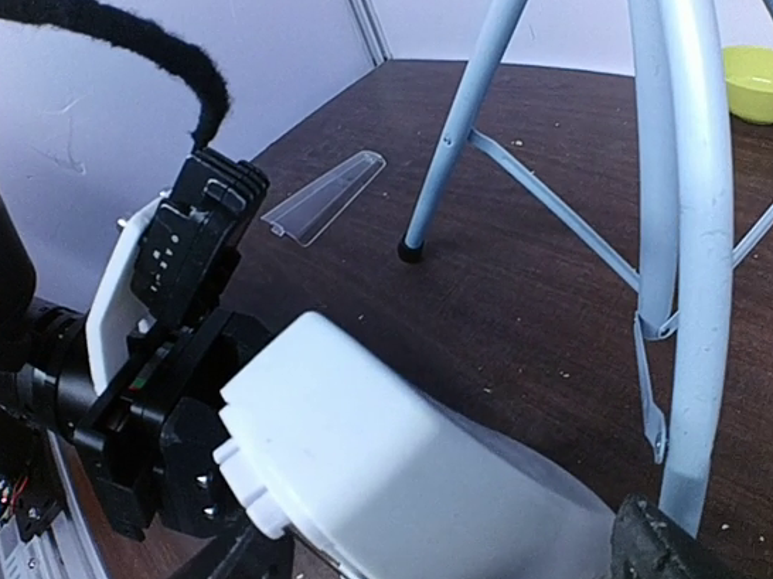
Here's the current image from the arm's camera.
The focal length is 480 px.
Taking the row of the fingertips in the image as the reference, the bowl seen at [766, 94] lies above it.
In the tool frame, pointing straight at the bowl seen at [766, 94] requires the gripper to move up.
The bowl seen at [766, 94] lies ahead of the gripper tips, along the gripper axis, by 12.4 in.
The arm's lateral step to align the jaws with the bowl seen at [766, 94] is 11.4 in to the right.
